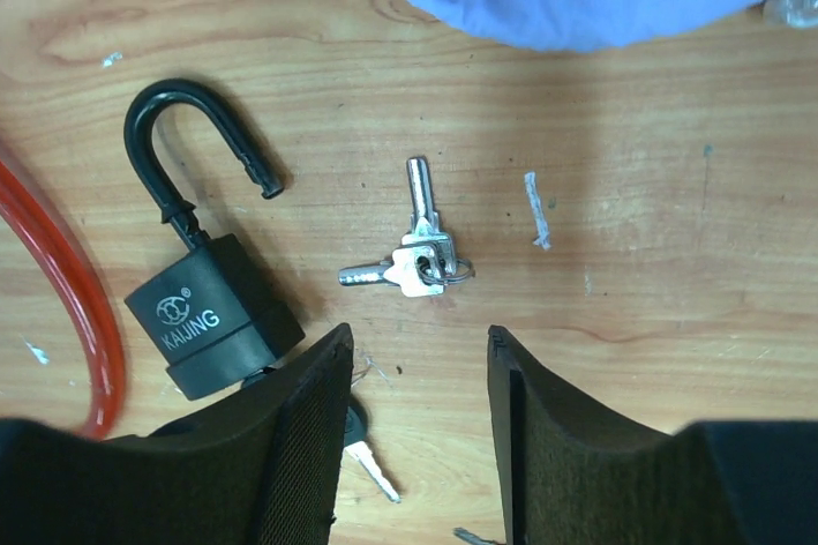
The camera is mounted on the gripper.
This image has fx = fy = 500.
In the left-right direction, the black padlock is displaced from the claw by 0.071m to the left.
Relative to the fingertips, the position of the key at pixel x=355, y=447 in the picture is lower.
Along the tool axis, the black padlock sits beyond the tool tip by 0.016m.
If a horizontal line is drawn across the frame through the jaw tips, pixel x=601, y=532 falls below it.
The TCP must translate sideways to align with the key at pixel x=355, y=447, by 0.031m to the left.
